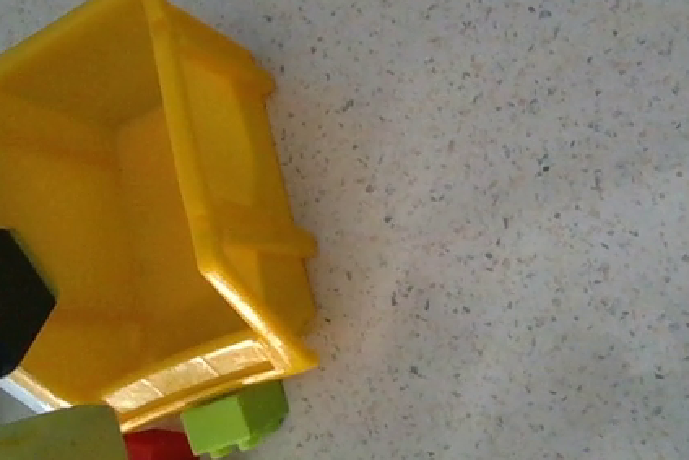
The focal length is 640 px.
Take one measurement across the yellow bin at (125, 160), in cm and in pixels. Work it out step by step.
True size ~ 18.0 cm
Opposite edges: (85, 4), (187, 405)
Size in pixels = sqrt((187 - 85)**2 + (405 - 4)**2) = 414 px
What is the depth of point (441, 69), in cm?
29.3
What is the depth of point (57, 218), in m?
0.298
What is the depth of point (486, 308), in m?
0.266
